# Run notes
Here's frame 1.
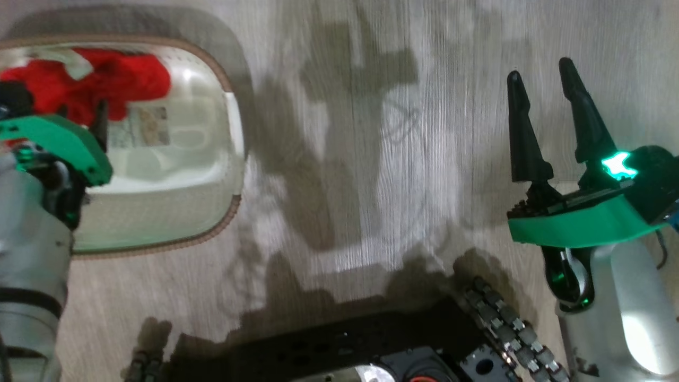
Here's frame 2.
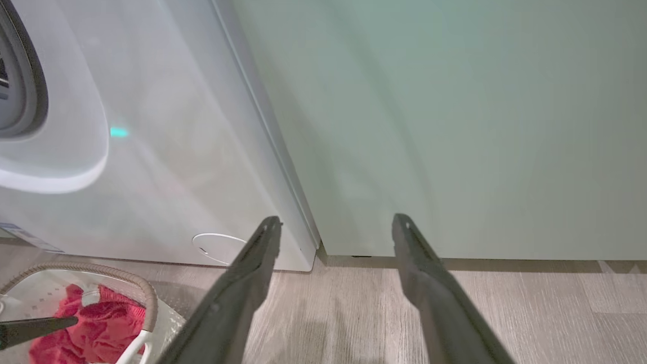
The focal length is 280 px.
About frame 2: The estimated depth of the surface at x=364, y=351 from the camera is 380 millimeters.
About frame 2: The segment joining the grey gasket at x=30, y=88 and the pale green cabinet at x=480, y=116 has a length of 387 millimeters.
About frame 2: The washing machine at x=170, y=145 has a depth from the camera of 247 millimeters.
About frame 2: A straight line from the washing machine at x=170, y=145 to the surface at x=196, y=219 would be 136 millimeters long.
